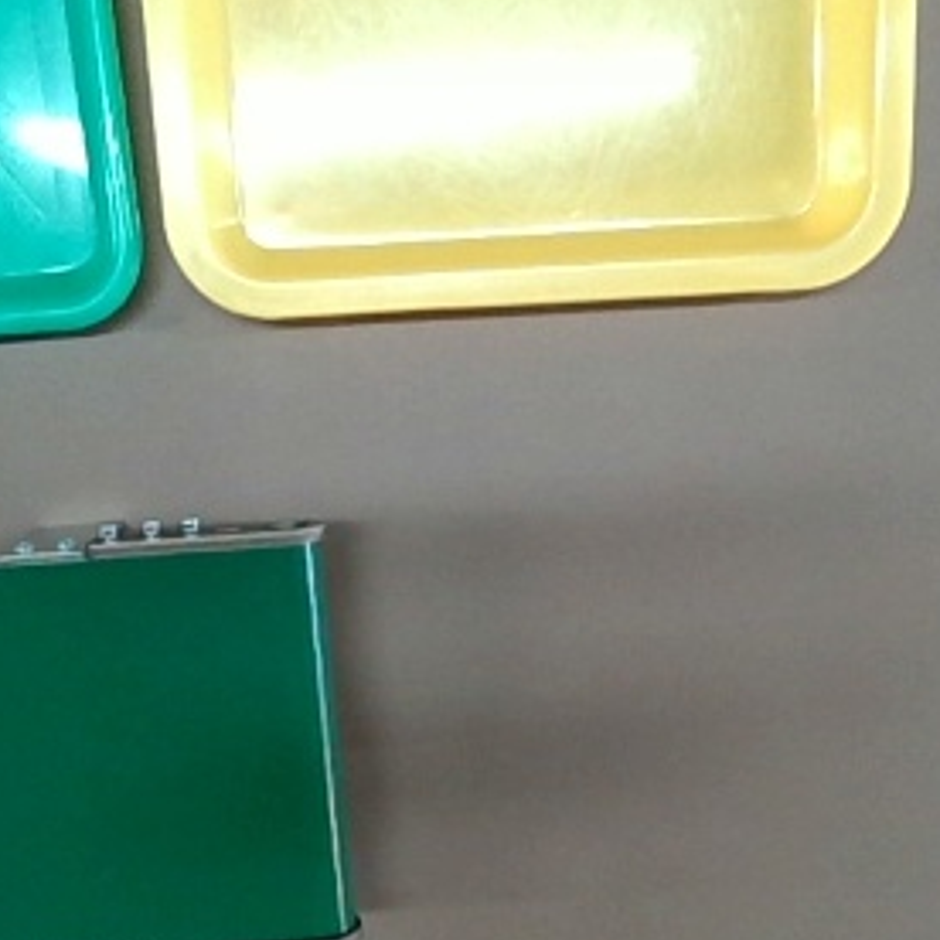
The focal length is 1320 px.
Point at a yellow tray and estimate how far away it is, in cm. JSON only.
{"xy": [475, 56], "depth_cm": 47.9}
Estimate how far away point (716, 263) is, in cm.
47.5
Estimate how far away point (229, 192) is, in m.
0.49
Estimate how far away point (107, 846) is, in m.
0.49
